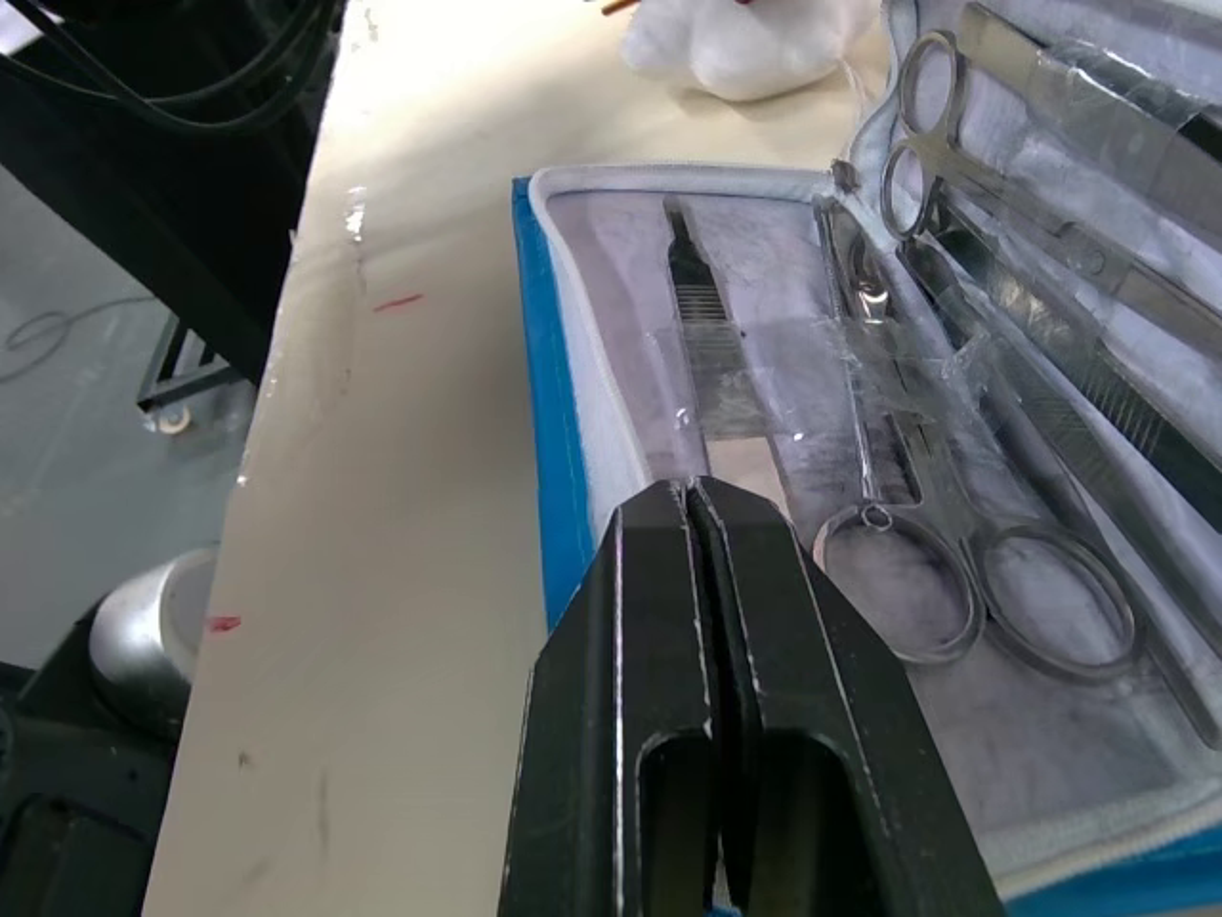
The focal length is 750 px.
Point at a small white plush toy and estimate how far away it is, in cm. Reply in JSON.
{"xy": [739, 52], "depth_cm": 25.0}
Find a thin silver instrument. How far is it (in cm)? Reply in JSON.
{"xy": [1072, 243], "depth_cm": 11.8}
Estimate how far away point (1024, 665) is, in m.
0.096
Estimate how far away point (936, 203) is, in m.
0.146
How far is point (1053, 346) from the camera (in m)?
0.120
